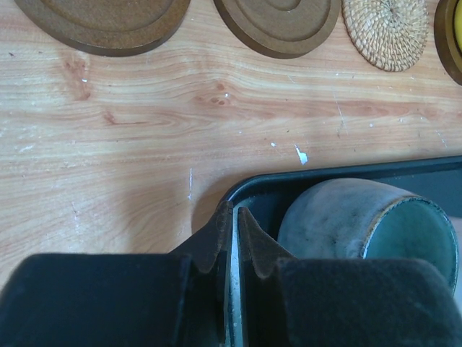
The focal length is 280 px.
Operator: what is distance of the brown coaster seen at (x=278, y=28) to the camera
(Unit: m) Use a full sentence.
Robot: The estimated depth of the brown coaster seen at (x=278, y=28) from the camera is 0.210 meters.
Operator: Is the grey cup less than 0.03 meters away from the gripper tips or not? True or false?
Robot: False
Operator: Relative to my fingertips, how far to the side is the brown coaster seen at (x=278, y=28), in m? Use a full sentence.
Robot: The side-to-side move that centers the gripper on the brown coaster seen at (x=278, y=28) is 0.030 meters right.
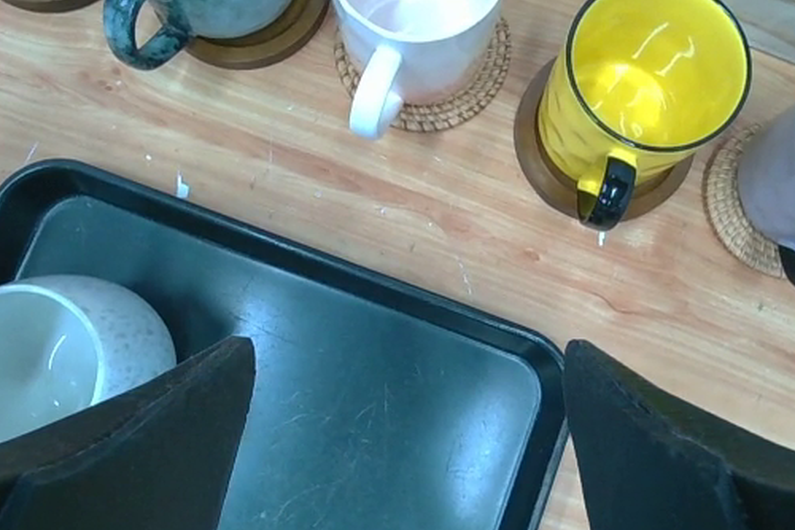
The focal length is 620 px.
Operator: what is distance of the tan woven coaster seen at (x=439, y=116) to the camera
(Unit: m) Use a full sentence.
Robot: The estimated depth of the tan woven coaster seen at (x=439, y=116) from the camera is 0.373 meters.
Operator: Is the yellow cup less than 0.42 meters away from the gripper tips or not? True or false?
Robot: True
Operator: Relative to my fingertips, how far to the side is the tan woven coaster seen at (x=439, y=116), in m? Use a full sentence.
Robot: The side-to-side move that centers the gripper on the tan woven coaster seen at (x=439, y=116) is 0.010 meters right.
